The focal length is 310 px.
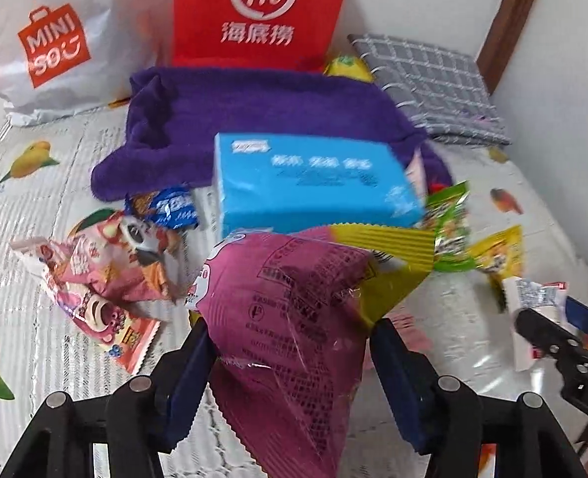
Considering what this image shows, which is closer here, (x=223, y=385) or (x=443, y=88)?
(x=223, y=385)

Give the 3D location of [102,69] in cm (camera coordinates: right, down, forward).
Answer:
(-23.5, -21.0, 28.0)

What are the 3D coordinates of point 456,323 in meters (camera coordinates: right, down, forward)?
(0.138, 0.071, 0.227)

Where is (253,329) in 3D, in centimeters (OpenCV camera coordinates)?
(-1.2, 2.8, 9.0)

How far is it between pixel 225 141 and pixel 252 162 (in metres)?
0.033

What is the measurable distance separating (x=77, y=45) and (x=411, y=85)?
497mm

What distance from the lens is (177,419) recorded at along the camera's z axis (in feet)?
0.216

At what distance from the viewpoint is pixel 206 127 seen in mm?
323

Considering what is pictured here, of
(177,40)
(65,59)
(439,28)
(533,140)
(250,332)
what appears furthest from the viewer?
(533,140)

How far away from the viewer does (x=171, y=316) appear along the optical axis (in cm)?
18.8

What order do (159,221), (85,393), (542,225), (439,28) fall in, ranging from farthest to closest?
(439,28) > (542,225) > (159,221) > (85,393)

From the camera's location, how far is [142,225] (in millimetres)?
170

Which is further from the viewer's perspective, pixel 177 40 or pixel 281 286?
pixel 177 40

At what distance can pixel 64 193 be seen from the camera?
22.9cm

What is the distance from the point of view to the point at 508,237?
23.5 centimetres

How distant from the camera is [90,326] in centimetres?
14.9

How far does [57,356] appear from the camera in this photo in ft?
0.484

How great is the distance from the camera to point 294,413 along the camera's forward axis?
8.6cm

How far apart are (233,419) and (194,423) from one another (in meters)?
0.076

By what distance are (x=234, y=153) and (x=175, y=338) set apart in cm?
13.4

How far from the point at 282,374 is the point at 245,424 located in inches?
1.13

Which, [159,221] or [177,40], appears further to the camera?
[177,40]
